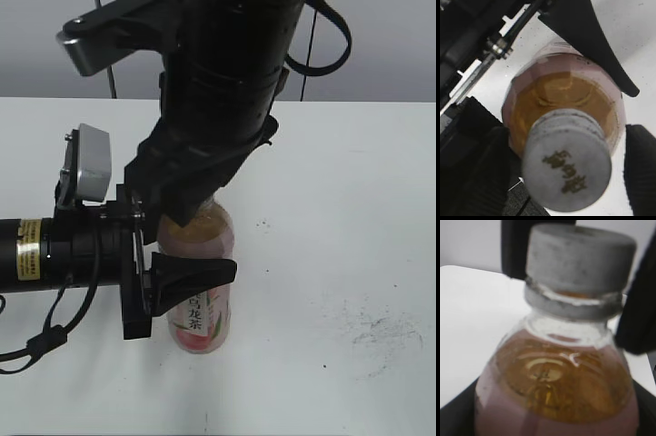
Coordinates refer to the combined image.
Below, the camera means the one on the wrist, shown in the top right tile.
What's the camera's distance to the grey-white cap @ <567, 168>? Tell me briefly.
Maybe 10.1 centimeters.
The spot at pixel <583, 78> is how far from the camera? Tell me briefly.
Estimated at 14.3 centimeters.
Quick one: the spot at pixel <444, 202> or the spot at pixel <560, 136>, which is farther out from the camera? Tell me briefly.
Looks like the spot at pixel <560, 136>.
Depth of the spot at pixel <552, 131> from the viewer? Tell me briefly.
Around 10.4 centimeters.
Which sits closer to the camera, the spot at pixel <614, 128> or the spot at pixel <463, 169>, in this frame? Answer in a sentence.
The spot at pixel <463, 169> is in front.
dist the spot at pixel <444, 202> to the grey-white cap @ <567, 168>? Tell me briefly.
About 4.0 centimeters, straight-line.
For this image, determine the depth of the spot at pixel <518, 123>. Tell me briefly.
About 14.2 centimeters from the camera.
